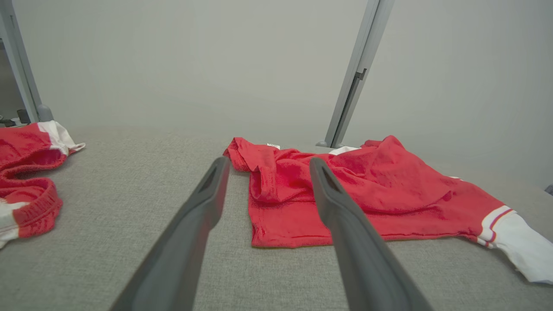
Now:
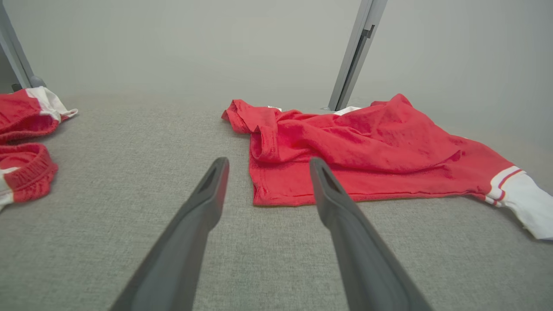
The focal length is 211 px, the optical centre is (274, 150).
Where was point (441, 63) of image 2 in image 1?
[430, 103]
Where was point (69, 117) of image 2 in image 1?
[76, 151]
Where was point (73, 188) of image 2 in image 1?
[77, 225]
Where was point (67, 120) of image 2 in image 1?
[74, 154]
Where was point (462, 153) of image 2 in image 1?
[453, 194]
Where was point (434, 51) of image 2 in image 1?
[423, 92]
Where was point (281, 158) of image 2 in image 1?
[280, 198]
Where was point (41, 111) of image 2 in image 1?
[51, 146]
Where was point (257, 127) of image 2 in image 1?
[257, 167]
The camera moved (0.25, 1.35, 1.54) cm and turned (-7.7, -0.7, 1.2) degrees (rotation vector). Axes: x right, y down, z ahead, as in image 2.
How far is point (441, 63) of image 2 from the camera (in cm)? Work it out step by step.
Match in image 1: (430, 103)
Lens distortion: too large to triangulate
Depth ≈ 62.5 cm
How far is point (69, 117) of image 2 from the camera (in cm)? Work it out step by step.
Match in image 1: (76, 151)
Lens distortion: too large to triangulate
Depth ≈ 29.2 cm
